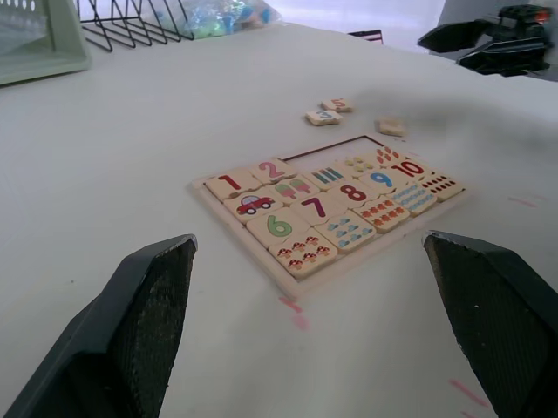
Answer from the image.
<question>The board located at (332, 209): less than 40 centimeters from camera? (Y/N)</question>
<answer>Y</answer>
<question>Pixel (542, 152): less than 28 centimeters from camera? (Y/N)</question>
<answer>N</answer>
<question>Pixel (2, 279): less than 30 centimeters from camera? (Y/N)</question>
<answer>Y</answer>
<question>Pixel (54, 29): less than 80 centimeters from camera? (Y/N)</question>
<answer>Y</answer>
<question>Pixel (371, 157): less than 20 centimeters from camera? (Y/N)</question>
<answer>N</answer>
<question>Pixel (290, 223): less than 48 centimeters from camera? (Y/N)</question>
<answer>Y</answer>
